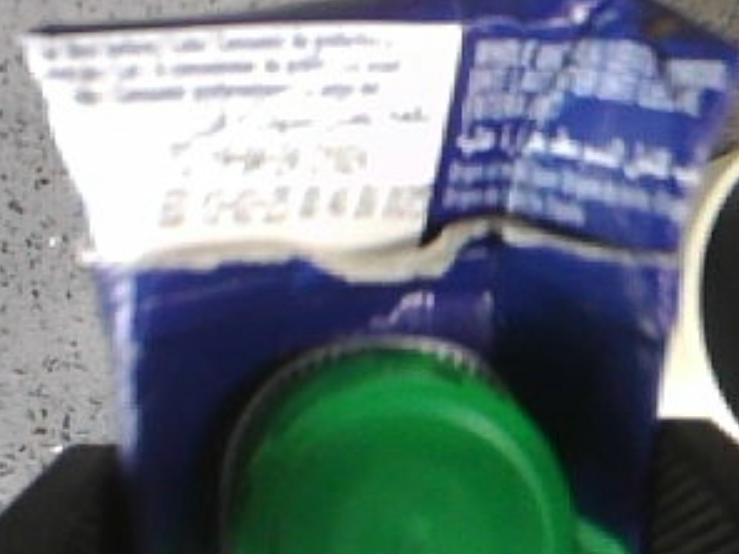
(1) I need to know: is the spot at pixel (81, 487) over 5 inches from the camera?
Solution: nope
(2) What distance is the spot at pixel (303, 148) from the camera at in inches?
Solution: 3.9 inches
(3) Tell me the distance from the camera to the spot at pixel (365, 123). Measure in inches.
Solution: 3.9 inches
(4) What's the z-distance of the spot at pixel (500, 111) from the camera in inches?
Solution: 4.0 inches
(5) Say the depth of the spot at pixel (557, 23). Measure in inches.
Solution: 3.9 inches
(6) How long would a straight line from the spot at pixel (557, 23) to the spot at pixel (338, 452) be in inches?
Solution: 1.5 inches
